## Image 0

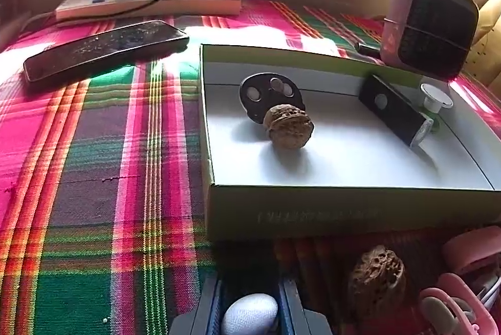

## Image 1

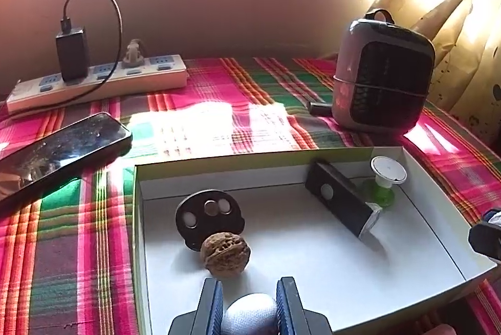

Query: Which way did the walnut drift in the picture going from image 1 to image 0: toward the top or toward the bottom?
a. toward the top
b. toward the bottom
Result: a.
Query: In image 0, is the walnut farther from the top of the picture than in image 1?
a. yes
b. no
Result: b.
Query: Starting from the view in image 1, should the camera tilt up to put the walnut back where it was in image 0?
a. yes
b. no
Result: b.
